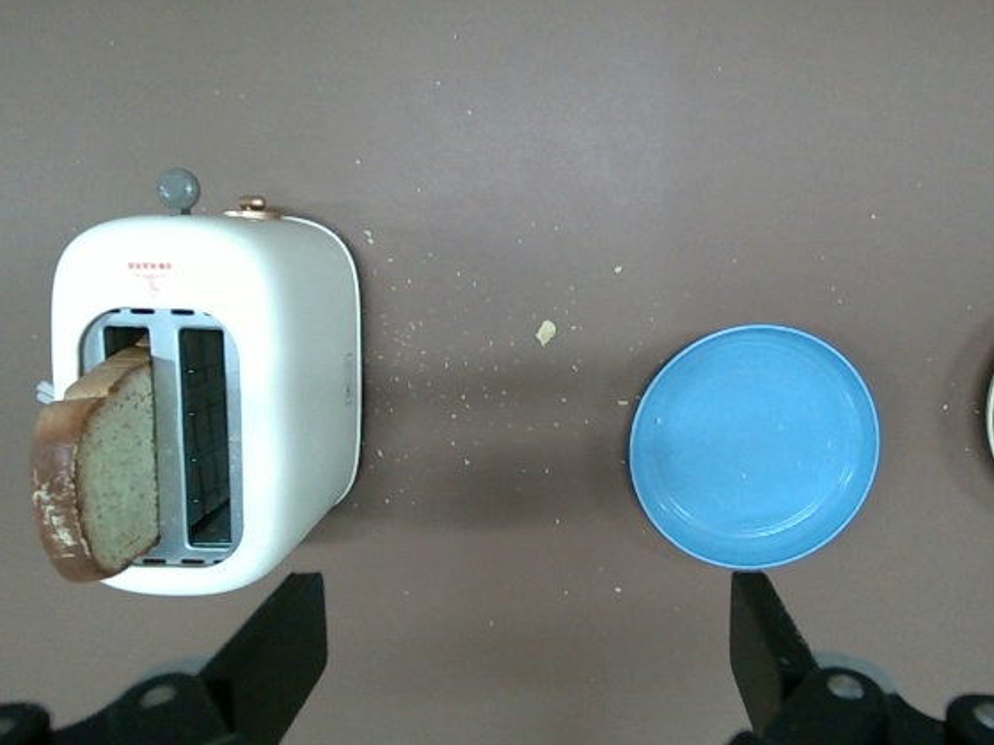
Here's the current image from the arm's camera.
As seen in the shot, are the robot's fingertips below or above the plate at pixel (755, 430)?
Below.
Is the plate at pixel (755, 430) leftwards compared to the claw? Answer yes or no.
No.
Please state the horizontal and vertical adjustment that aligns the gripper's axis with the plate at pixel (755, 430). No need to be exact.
Right by 16cm / down by 6cm.
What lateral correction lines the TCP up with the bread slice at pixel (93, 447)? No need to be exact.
Left by 22cm.
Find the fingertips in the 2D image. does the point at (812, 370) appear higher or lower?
Higher.
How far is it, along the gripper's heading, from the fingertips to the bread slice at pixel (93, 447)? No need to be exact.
Around 16cm.
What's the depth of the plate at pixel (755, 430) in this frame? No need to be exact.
Around 55cm.
